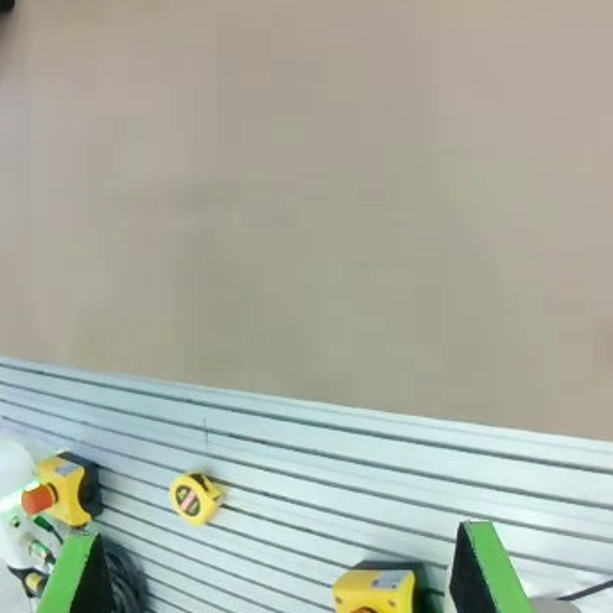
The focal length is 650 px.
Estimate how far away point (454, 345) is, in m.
0.374
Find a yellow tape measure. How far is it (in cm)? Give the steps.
Position in the image: (196, 497)
Endpoints: (176, 479), (212, 514)
Size in pixels = √((212 − 176)² + (514 − 479)²) = 50 px
Physical size ≈ 5.9 cm
Distance = focal length × physical size ÷ size in pixels = 650 × 5.9 ÷ 50 = 76.7 cm
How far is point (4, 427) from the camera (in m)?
1.006
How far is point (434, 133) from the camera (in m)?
0.349
